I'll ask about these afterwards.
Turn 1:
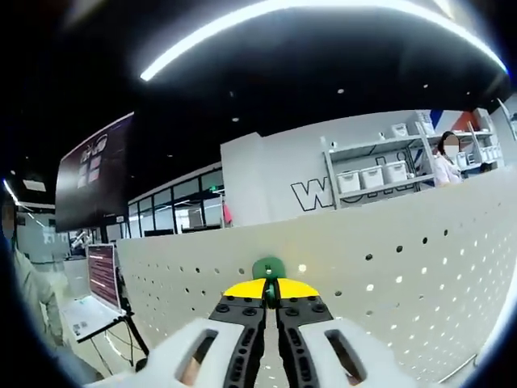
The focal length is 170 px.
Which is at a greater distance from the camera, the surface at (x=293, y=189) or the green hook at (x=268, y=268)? The surface at (x=293, y=189)
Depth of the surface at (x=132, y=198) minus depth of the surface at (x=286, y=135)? 5.7 feet
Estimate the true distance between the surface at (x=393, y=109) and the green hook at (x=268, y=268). 11.1 feet
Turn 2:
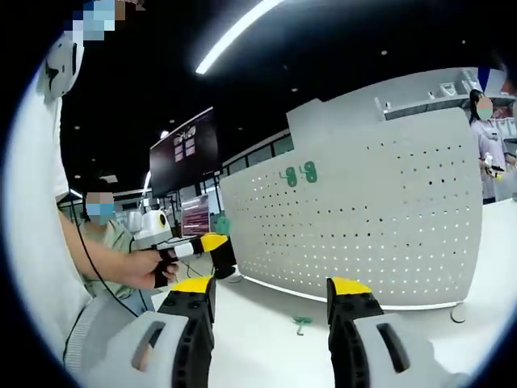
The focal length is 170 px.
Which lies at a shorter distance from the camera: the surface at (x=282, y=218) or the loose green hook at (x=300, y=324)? The loose green hook at (x=300, y=324)
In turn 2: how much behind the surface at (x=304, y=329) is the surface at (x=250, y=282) 0.9 feet
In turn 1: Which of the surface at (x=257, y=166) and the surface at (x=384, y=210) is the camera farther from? The surface at (x=257, y=166)
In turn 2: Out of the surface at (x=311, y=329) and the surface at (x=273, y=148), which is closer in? The surface at (x=311, y=329)
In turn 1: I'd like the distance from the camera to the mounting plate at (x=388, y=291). 0.3 feet
